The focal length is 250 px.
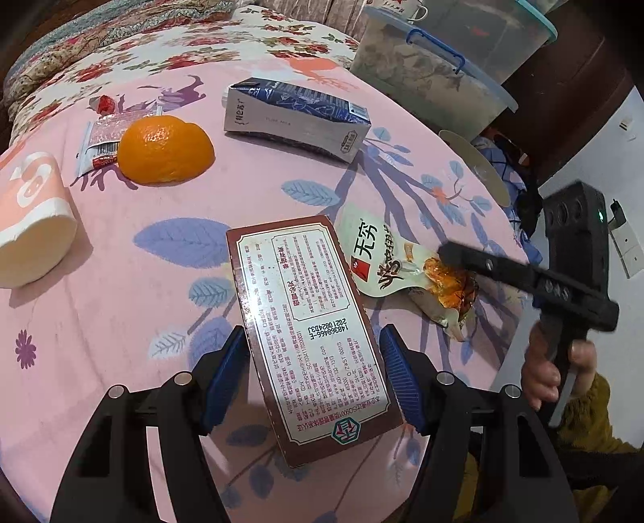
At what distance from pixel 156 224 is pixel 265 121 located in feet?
0.397

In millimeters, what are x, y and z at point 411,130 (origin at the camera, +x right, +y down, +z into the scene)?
(150, -218, 321)

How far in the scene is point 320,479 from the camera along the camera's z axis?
0.336 feet

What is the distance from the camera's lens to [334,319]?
0.112 metres

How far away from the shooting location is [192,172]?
15.7 cm

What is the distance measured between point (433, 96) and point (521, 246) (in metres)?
0.439

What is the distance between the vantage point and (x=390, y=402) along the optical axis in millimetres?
100

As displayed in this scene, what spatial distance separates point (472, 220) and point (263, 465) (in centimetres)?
32.5

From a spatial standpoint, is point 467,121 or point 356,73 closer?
point 467,121

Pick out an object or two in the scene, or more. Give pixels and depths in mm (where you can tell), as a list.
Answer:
- tipped pink paper cup (32,225)
- pink tablecloth (120,302): 107 mm
- brown printed box (306,321): 108 mm

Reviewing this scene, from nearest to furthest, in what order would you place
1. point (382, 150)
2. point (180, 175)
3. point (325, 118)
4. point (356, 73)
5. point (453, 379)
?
1. point (453, 379)
2. point (180, 175)
3. point (325, 118)
4. point (382, 150)
5. point (356, 73)

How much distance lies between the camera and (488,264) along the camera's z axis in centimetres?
14.1

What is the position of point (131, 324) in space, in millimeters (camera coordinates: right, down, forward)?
(-101, 29, 105)

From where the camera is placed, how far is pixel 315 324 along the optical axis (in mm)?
108

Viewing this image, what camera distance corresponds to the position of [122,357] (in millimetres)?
95

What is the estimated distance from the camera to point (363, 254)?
0.167m

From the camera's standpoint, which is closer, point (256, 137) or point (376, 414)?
point (376, 414)

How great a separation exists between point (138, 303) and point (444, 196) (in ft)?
1.024
